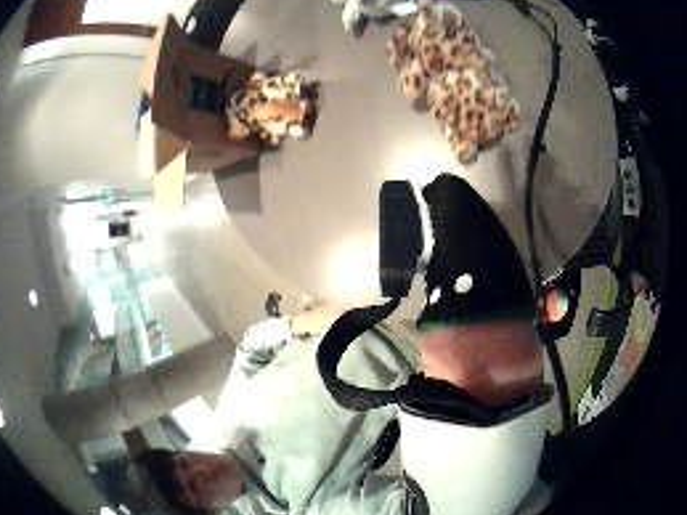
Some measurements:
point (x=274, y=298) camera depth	63.8 centimetres
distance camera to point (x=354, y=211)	30.0 centimetres
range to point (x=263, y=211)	39.1 centimetres
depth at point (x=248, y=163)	39.0 centimetres
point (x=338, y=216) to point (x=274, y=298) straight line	43.6 centimetres
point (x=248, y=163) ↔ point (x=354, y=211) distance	27.8 centimetres
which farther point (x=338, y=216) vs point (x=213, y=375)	Point (x=213, y=375)
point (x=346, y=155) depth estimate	28.1 centimetres
